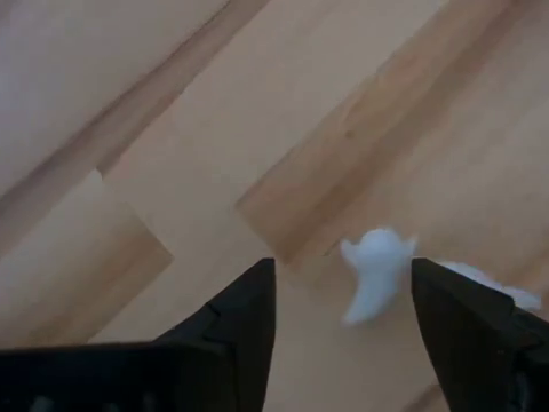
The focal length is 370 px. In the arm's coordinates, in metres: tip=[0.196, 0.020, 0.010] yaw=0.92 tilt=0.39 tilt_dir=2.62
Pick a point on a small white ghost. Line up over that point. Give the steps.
Small white ghost: at (379, 258)
Going straight down, the gripper lands at: (356, 265)
Gap right in the picture ≈ 0.008 m
Gap up in the picture ≈ 0.002 m
Picture right, in the arm's axes = (cos(yaw), sin(yaw)) = (cos(0.92), sin(0.92)) = (0.606, 0.796)
Picture up, in the arm's axes = (-sin(yaw), cos(yaw)) = (-0.796, 0.606)
Move = gap right · picture right + gap up · picture up = 0.008 · (0.606, 0.796) + 0.002 · (-0.796, 0.606) = (0.003, 0.008) m
Goal = tip + move = (0.196, 0.020) + (0.003, 0.008) = (0.199, 0.028) m
Length of the move = √(0.003² + 0.008²) = 0.009 m
Lined up already (within 0.02 m)? 0.009 < 0.02, so yes
